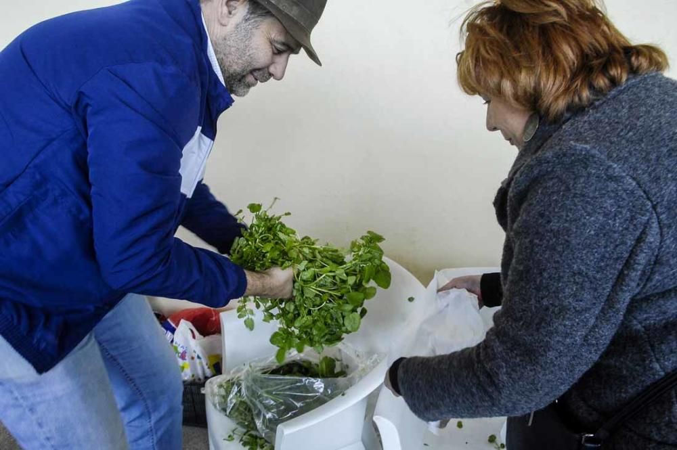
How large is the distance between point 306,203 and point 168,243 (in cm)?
118

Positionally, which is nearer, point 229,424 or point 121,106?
point 121,106

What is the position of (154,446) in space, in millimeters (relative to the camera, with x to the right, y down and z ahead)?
(-485, 584, 1332)

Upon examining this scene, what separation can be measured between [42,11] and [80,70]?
4.76 feet

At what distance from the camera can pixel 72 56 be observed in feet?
2.61

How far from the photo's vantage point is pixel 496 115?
83cm

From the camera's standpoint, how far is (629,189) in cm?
59

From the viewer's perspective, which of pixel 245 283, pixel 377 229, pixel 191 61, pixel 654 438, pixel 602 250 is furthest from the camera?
pixel 377 229

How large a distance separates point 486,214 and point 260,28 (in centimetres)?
121

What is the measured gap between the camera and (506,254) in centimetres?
78

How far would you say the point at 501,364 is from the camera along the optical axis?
70cm

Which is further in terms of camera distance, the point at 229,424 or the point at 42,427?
the point at 229,424

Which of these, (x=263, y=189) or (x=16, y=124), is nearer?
(x=16, y=124)

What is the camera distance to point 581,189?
1.97 ft

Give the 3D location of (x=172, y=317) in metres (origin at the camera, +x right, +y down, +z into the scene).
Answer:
(-0.70, 0.39, 2.13)

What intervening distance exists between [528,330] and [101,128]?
2.20 ft

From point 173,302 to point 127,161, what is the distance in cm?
165

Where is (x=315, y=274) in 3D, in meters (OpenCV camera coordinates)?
(-0.05, 0.11, 1.17)

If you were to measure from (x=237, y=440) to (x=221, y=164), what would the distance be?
1100mm

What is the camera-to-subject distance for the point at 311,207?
6.66 ft

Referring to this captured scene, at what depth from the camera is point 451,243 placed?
6.40 ft

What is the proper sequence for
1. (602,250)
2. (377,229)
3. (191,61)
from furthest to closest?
(377,229)
(191,61)
(602,250)

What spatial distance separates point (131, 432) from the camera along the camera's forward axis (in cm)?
129
